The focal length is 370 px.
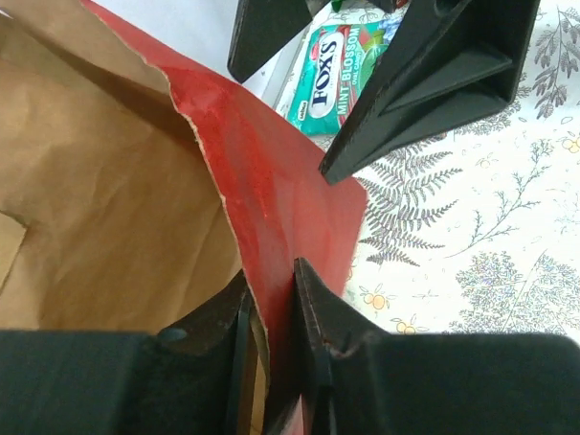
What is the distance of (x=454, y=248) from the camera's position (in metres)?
0.33

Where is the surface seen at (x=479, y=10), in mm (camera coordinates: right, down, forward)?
(62, -68, 121)

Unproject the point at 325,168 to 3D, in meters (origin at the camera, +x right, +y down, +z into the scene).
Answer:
(0.014, -0.020, 0.150)

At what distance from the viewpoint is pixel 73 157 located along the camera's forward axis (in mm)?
208

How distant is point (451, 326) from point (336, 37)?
1.030 ft

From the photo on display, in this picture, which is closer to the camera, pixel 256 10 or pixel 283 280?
pixel 283 280

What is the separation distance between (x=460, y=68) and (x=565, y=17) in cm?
30.2

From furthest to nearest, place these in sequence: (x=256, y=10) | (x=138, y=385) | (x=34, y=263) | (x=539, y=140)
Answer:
(x=539, y=140)
(x=34, y=263)
(x=256, y=10)
(x=138, y=385)

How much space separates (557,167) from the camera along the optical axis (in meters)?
0.31

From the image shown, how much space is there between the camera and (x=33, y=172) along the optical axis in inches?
7.71

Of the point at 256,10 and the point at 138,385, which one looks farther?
the point at 256,10

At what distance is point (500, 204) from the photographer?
0.32 m

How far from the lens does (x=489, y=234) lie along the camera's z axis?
1.037ft

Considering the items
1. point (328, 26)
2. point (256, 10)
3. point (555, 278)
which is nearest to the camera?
point (256, 10)

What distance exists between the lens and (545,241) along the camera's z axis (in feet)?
0.97

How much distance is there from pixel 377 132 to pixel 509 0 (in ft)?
0.18

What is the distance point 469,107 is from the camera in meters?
0.15

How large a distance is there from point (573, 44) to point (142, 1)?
376 millimetres

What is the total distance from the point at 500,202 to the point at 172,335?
1.054 feet

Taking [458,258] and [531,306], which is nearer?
[531,306]

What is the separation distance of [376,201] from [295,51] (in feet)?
0.76

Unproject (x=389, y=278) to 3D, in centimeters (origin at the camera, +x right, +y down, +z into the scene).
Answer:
(9.2, 5.6, 34.4)

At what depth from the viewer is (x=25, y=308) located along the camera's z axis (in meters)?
0.20
